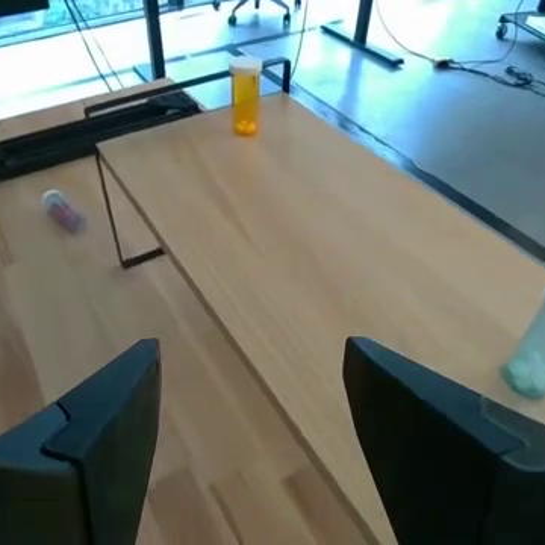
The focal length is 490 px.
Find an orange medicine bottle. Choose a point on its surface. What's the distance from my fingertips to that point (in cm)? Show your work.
Where the fingertips would meet: pixel (261, 357), depth ≈ 10.9 cm
Orange medicine bottle: pixel (246, 65), depth ≈ 39.1 cm
Forward = object depth − fingertip depth = 39.1 − 10.9 = 28.2 cm
Right of the fingertips ≈ 1.5 cm
Down from the fingertips ≈ -18.5 cm
Straight-line distance = √(forward² + right² + down²) = √(28.2² + 1.5² + (-18.5)²) = 33.8 cm
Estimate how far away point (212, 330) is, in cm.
46.4
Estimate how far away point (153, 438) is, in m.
0.10
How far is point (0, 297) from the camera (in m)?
0.50
